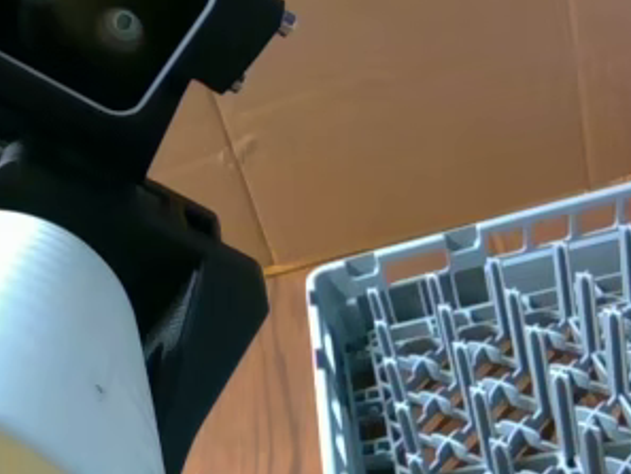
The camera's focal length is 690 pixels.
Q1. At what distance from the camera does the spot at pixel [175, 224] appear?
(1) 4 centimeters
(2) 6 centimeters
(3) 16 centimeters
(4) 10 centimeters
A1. 3

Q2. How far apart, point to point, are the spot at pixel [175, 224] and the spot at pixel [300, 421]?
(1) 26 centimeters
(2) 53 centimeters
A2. 2

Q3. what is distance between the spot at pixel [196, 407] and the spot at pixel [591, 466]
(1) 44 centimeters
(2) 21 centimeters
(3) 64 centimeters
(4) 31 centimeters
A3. 1

